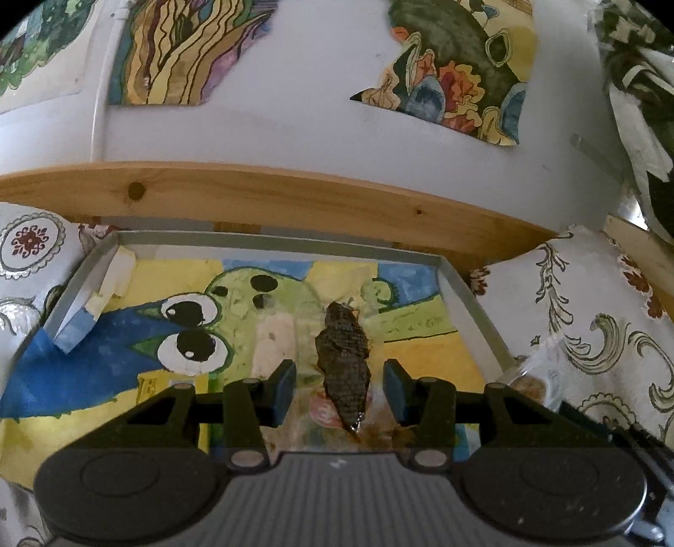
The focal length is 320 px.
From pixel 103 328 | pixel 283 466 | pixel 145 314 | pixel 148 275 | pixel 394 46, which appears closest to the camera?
pixel 283 466

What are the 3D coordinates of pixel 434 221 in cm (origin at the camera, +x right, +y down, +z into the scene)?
(9.8, -7.3, 30.8)

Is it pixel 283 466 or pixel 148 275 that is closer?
pixel 283 466

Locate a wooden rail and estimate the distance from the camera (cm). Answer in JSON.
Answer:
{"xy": [295, 189], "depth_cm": 27.2}

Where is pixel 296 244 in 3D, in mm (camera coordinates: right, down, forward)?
(-41, -46, 294)

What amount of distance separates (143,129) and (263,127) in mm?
142

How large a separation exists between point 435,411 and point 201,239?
0.26 metres

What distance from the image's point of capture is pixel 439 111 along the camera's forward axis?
0.32m

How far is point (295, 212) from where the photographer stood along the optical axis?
0.28 metres

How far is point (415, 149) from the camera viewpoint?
335 millimetres

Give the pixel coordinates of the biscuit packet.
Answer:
(533, 381)

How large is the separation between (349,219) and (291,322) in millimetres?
115

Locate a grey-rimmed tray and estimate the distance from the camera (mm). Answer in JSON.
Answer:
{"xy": [464, 290], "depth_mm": 283}

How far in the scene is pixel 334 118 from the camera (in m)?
0.30

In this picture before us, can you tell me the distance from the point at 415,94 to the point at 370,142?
0.273 feet

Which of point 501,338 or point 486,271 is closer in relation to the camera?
point 501,338

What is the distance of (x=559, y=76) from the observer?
0.977ft

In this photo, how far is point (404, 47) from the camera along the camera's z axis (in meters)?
0.27

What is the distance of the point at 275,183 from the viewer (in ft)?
0.87

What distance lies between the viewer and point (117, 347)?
0.19 meters
